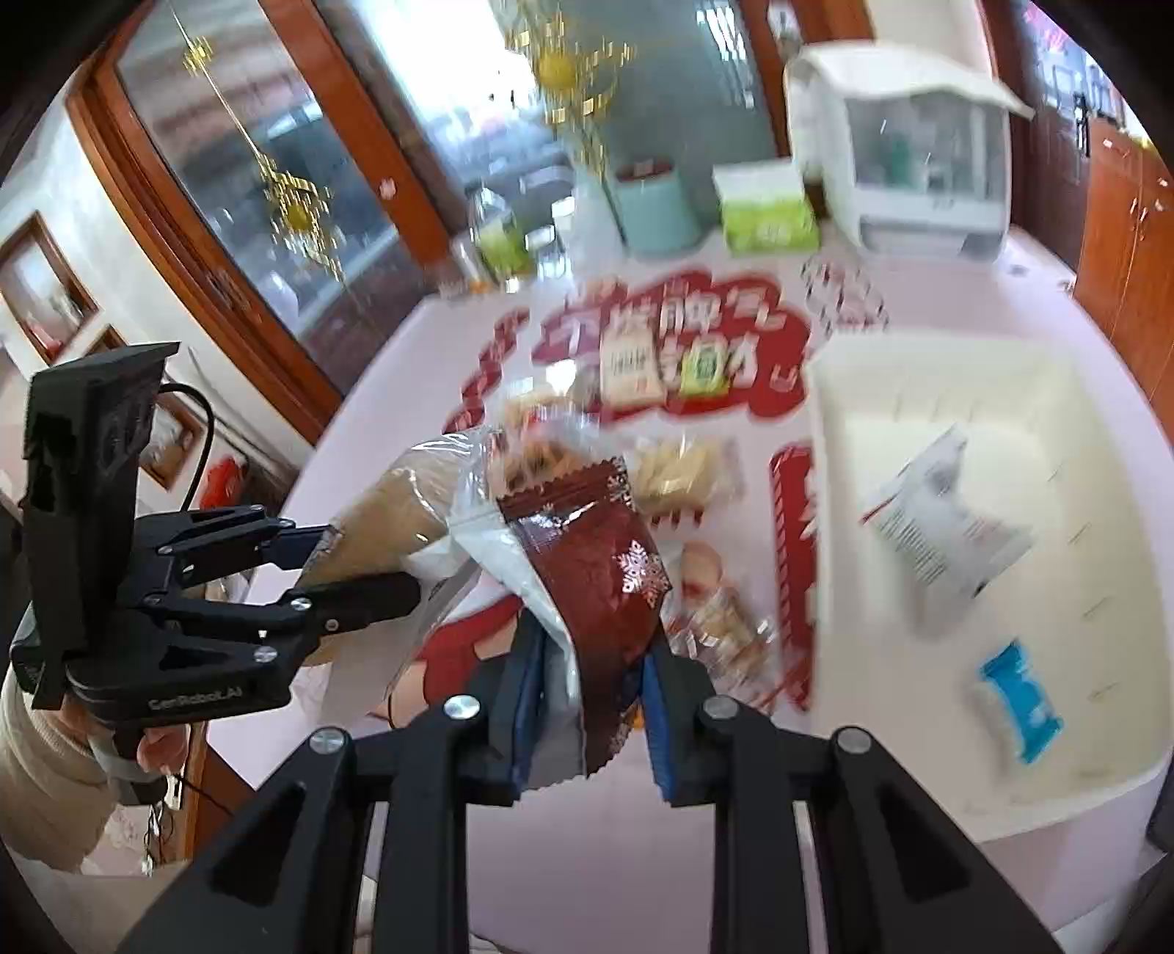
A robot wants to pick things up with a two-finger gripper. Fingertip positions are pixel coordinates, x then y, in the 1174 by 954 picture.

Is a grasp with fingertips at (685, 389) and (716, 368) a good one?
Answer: No

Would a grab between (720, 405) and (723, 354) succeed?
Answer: Yes

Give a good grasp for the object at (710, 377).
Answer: [[674, 382], [739, 377]]

